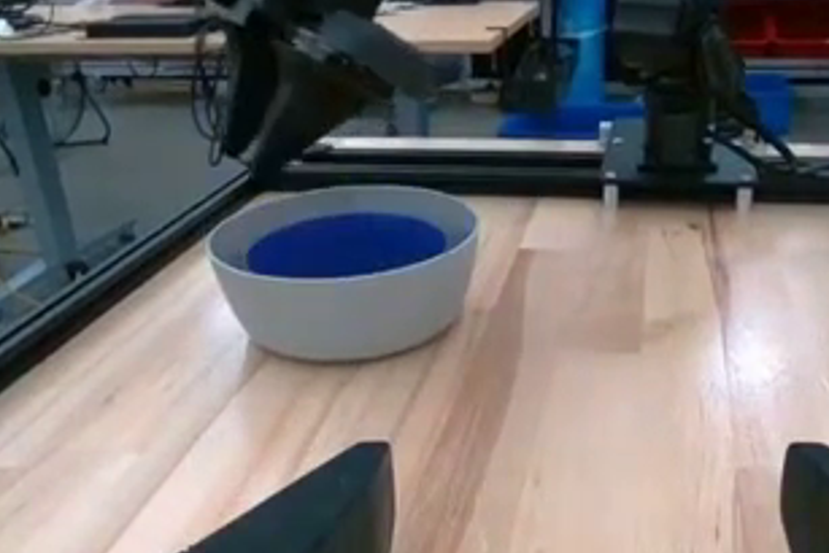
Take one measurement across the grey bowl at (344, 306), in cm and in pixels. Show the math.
Physical span ≈ 14.8 cm
Edges: (214, 275), (471, 275)
Apparent span = 471 - 214 = 257 px
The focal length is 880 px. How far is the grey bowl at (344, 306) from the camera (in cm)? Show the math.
Depth = focal length · physical span / apparent span = 880 · 14.8 / 257 = 50.7 cm
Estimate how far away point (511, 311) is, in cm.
55.8
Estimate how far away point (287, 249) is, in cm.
59.6
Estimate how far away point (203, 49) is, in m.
2.050
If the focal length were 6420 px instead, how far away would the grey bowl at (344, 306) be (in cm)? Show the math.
Depth = focal length · physical span / apparent span = 6420 · 14.8 / 257 = 369.7 cm
